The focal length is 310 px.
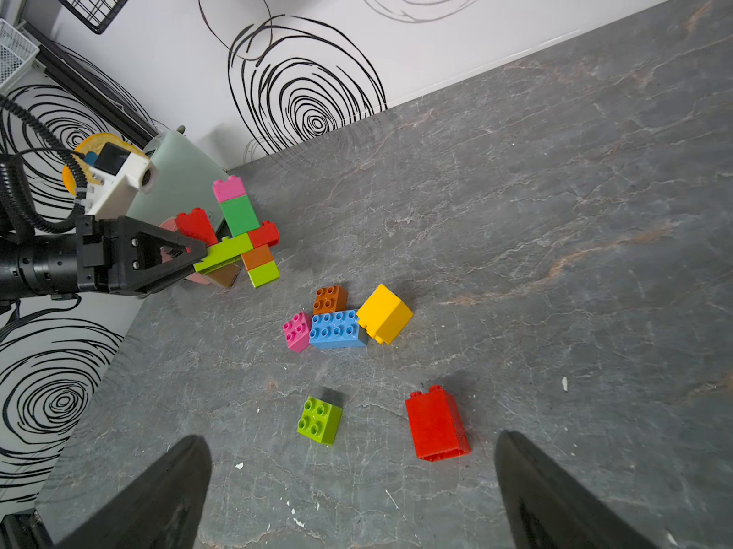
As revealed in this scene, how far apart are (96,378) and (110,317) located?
0.122 meters

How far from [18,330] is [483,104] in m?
0.872

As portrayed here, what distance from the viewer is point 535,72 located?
0.379m

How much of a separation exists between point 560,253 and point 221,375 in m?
0.418

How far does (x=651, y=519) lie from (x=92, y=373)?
881 mm

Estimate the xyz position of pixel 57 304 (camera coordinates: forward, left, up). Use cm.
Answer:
(59.3, 62.8, -5.7)

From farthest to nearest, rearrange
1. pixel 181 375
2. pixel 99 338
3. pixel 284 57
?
pixel 99 338 → pixel 284 57 → pixel 181 375

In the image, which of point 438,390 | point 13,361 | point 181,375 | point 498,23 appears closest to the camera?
point 438,390

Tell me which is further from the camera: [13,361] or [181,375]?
[13,361]

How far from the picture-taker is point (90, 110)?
0.642m

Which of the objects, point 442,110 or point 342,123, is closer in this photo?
point 442,110

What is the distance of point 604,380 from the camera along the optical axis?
0.216 metres

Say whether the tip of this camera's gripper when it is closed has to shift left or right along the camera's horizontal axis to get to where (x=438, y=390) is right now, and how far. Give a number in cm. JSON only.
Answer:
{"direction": "right", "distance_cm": 5.7}

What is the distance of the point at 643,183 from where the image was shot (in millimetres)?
262

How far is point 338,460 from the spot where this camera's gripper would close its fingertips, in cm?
21.4

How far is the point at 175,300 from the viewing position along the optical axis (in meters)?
0.584

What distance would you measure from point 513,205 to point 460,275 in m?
0.085

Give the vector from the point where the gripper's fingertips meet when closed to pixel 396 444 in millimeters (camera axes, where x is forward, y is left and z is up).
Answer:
(166, -29, -84)

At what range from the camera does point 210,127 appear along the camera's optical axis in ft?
2.214

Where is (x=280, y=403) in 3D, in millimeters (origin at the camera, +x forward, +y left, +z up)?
(341, 97, -135)

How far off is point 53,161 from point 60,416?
48.2 centimetres

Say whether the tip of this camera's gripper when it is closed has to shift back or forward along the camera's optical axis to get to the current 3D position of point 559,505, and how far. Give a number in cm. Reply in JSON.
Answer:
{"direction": "back", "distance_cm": 2.5}

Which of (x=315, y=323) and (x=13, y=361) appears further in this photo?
(x=13, y=361)

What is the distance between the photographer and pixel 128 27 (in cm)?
53.0

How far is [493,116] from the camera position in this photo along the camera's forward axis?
1.247ft

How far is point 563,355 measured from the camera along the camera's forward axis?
234 millimetres

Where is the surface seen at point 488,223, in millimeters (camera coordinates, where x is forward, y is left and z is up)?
(317, -122, 48)
